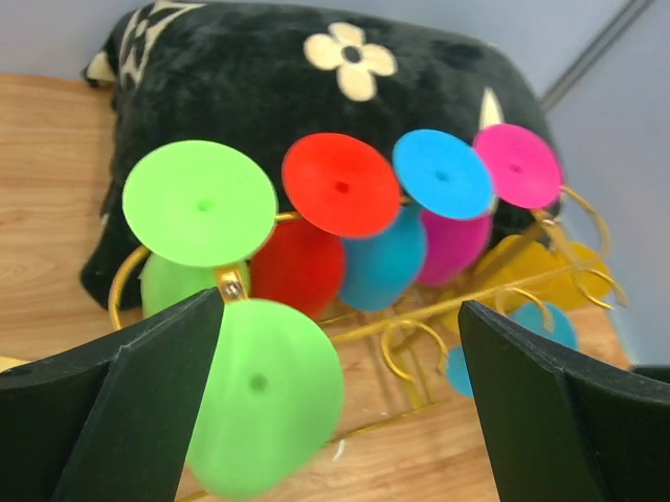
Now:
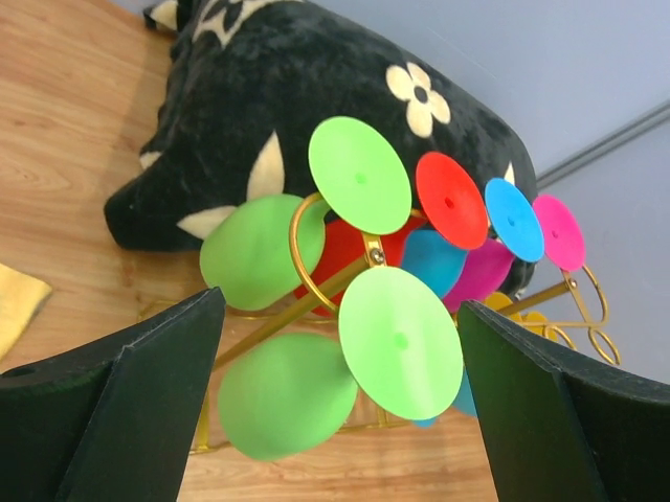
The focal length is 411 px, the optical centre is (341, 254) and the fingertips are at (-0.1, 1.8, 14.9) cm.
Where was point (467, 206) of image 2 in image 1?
[369, 182]
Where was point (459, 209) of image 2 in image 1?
[357, 190]
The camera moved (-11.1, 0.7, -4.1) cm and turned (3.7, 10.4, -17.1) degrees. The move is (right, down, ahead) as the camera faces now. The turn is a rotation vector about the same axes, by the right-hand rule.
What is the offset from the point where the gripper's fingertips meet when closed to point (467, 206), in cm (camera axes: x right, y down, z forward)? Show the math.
Match in image 1: (369, 182)
Lens distortion: small
Without the rotation = (369, 182) rotated by (-3.7, -10.4, 17.1) degrees = (311, 209)
Disparity in x = 311 - 467 = -156 px
Pixels from centre = 311 - 341 = -30 px
Depth = (focal length * move right - pixels from centre * move ahead) / disparity = (411 * (-11.1) - (-30) * (-4.1)) / (-156) = (-4562.1 - 123) / (-156) = -4685.1 / (-156) = 30.0 cm
Right of the camera = (x - centre x) * depth / focal length = (467 - 341) * 30.0 / 411 = 9.2 cm
Down from the camera = (y - centre y) * depth / focal length = (206 - 254) * 30.0 / 411 = -3.5 cm
From the fingertips = (right, down, depth) - fingertips = (9.2, -3.5, 30.0) - (-0.1, 1.8, 14.9) = (9.3, -5.3, 15.1) cm
Between the fingers? no
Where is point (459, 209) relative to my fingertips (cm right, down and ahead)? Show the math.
Match in image 1: (357, 190)
Lens distortion: small
Without the rotation = (357, 190) rotated by (-3.7, -10.4, 17.1) degrees = (297, 213)
Disparity in x = 297 - 459 = -162 px
Pixels from centre = 297 - 341 = -44 px
Depth = (focal length * move right - pixels from centre * move ahead) / disparity = (411 * (-11.1) - (-44) * (-4.1)) / (-162) = (-4562.1 - 180.4) / (-162) = -4742.5 / (-162) = 29.3 cm
Right of the camera = (x - centre x) * depth / focal length = (459 - 341) * 29.3 / 411 = 8.4 cm
Down from the camera = (y - centre y) * depth / focal length = (209 - 254) * 29.3 / 411 = -3.2 cm
From the fingertips = (right, down, depth) - fingertips = (8.4, -3.2, 29.3) - (-0.1, 1.8, 14.9) = (8.5, -5.0, 14.4) cm
Between the fingers? no
